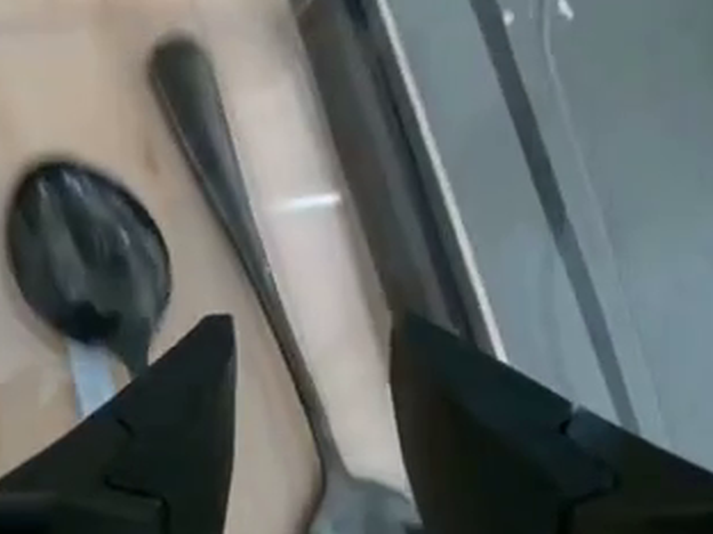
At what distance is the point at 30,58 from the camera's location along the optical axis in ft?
0.646

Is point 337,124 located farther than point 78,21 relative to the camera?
Yes

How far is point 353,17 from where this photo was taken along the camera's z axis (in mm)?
238

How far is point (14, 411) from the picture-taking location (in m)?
0.181

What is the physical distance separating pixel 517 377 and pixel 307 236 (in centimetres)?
15.4

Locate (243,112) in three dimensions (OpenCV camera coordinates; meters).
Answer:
(-0.036, -0.049, 0.231)

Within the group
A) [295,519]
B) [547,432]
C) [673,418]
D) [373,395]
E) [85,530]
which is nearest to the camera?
[85,530]

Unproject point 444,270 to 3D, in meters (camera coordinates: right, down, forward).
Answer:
(0.027, 0.001, 0.244)

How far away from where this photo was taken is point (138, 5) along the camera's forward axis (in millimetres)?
217

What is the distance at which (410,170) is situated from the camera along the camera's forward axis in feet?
0.796

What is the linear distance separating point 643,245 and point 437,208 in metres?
1.562

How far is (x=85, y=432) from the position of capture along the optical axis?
6.7 centimetres

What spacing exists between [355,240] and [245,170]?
44 mm

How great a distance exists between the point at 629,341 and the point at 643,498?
165.1 centimetres

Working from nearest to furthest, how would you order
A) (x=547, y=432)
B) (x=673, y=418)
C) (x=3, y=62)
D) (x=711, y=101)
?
(x=547, y=432) → (x=3, y=62) → (x=673, y=418) → (x=711, y=101)

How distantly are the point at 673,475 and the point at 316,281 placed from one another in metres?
0.173

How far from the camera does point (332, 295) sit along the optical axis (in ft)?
0.779

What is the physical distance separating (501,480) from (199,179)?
0.162 metres

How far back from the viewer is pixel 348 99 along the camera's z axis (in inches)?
9.59

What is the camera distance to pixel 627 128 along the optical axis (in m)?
1.741

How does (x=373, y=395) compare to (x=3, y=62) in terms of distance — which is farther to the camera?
(x=373, y=395)

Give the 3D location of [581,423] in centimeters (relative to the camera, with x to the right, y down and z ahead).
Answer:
(2.1, 1.5, 7.7)

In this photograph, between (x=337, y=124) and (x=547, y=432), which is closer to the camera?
(x=547, y=432)
